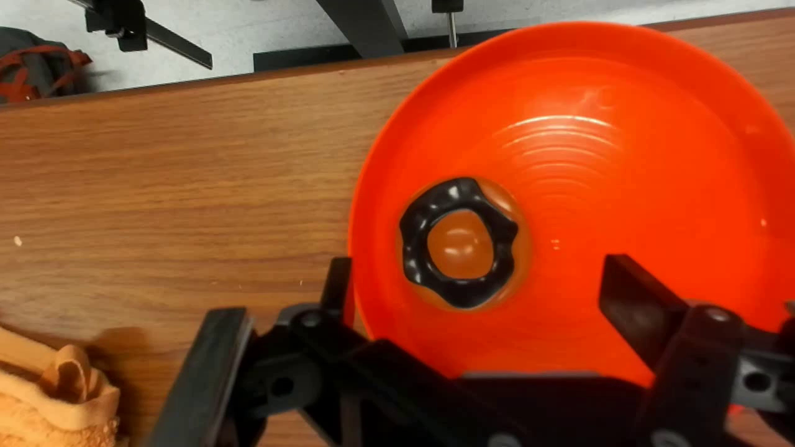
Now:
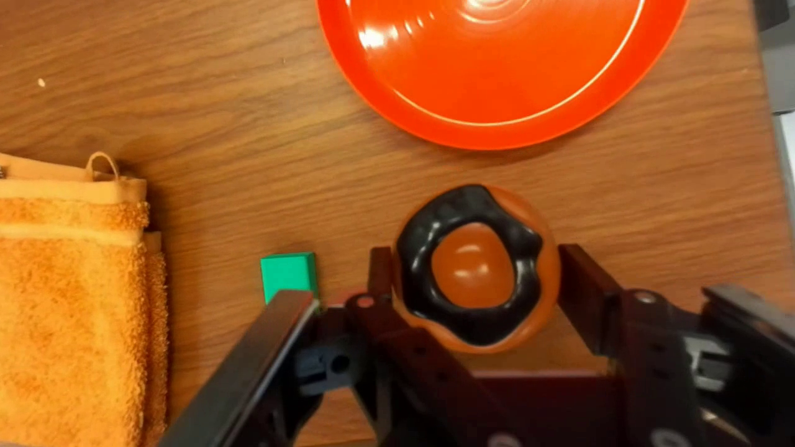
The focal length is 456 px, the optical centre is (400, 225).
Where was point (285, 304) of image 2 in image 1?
on the gripper
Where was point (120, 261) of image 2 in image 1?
out of view
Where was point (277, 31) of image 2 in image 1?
[297, 249]
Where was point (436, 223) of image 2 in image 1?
moved
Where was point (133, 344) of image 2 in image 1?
out of view
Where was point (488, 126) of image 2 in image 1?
hidden
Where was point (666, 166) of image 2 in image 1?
out of view
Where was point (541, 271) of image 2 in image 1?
moved
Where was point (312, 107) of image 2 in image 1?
hidden
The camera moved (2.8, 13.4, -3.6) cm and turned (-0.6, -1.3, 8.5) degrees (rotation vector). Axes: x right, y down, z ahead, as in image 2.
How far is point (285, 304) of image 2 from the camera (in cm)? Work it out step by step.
In image 1: it moves with the camera, so can't triangulate
Estimated depth ≈ 11.6 cm
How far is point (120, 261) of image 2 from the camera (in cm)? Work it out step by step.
In image 1: out of view, so can't triangulate
Estimated depth ≈ 27.4 cm
